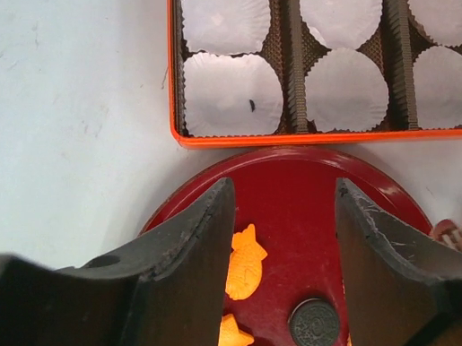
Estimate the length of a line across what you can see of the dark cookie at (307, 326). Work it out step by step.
Real size ≈ 4.3 cm
Opposite edges: (290, 329), (338, 322)
Size in the image = √((338 - 290)² + (329 - 322)²) = 49 px
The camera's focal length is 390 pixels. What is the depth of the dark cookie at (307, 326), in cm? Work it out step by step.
Distance from the camera = focal length × real size / size in the image = 390 × 4.3 / 49 = 34.2 cm
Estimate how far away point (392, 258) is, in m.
0.07
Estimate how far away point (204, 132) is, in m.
0.34
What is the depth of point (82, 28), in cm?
34.5
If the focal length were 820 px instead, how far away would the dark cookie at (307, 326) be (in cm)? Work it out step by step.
Distance from the camera = focal length × real size / size in the image = 820 × 4.3 / 49 = 72.0 cm
